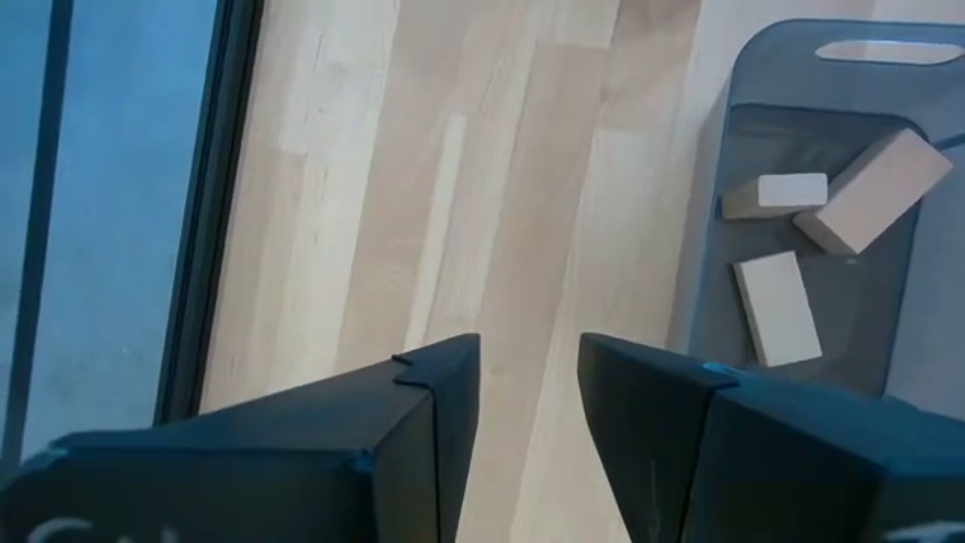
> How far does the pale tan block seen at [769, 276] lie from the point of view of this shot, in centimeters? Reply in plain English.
The range from the camera to the pale tan block seen at [769, 276] is 27.2 cm.
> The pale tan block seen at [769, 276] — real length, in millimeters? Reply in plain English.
From one end to the other, the pale tan block seen at [769, 276] is roughly 61 mm.
